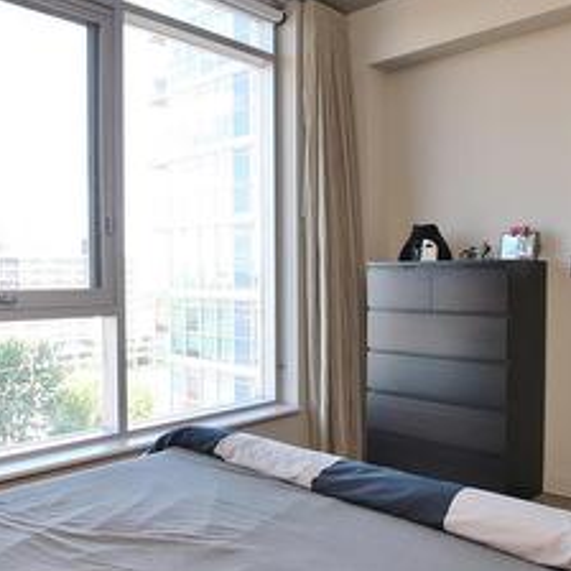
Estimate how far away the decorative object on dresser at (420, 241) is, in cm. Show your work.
Opposite edges: (397, 255), (452, 255)
Physical size ≈ 30.3 cm
Size in the image = 452 - 397 = 55 px
Focal length ≈ 620 px
Depth = focal length * physical size / size in the image = 620 * 30.3 / 55 = 341.6 cm
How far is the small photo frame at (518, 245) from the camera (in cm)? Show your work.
Opposite edges: (499, 245), (538, 245)
Physical size ≈ 20.2 cm
Size in the image = 538 - 499 = 39 px
Depth = focal length * physical size / size in the image = 620 * 20.2 / 39 = 321.1 cm
